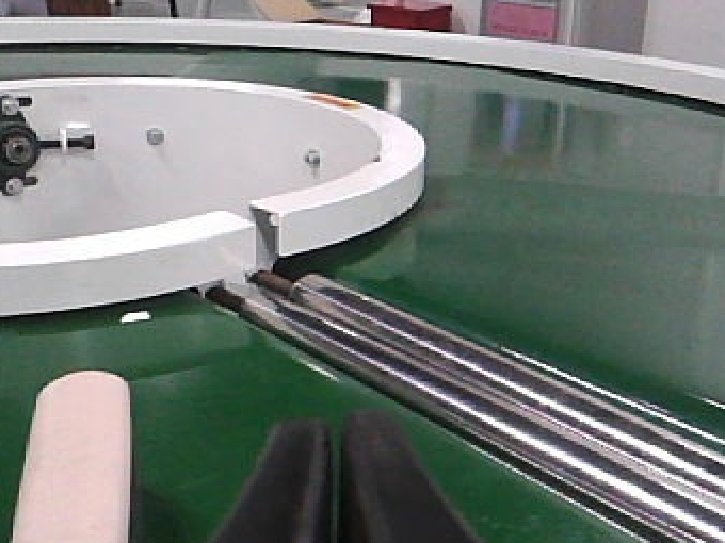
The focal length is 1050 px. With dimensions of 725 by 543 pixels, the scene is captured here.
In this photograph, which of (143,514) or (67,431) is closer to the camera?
(67,431)

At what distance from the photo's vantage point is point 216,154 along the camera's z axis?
1.131 m

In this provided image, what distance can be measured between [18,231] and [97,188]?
9.5 centimetres

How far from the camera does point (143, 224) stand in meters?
1.154

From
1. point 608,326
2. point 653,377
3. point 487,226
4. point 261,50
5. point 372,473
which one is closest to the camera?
point 372,473

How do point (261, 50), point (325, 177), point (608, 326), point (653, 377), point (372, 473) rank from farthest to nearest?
point (261, 50) > point (325, 177) > point (608, 326) > point (653, 377) > point (372, 473)

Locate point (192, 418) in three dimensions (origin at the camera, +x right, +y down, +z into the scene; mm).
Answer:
(-83, 72, 519)

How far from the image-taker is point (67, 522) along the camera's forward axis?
0.336 metres

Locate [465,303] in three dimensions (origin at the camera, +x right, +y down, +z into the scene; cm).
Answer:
(6.6, 2.0, 67.6)

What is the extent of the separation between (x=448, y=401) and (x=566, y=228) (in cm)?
31.7

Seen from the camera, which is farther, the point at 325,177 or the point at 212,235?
the point at 325,177

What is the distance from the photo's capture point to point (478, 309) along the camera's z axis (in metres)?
0.666

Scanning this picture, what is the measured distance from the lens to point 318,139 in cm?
105.7

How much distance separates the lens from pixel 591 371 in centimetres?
58.8

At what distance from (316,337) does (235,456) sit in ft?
0.459

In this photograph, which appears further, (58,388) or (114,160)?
(114,160)

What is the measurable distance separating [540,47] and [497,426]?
107.6 cm

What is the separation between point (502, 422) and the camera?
52.5 cm

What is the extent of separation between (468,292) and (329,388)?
0.171 m

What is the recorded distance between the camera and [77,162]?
1.131 metres

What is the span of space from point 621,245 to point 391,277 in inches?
7.32

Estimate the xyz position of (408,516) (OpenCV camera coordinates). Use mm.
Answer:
(4, 22, 94)

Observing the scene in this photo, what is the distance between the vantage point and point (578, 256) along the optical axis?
76.4 cm
